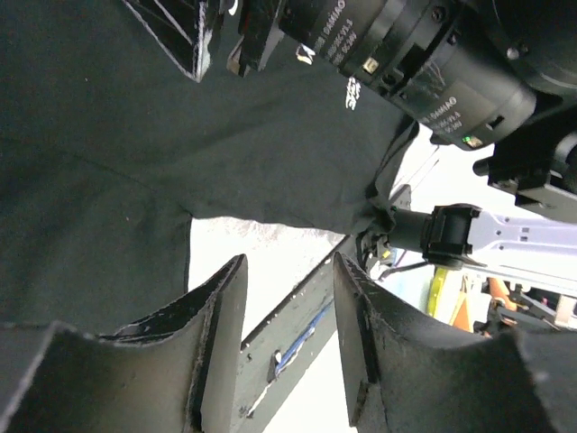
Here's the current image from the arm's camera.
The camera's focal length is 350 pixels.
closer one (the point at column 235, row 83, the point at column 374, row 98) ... point at column 235, row 83
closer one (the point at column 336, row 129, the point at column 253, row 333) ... point at column 253, row 333
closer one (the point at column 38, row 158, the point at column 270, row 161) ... point at column 38, row 158
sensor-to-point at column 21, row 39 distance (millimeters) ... 153
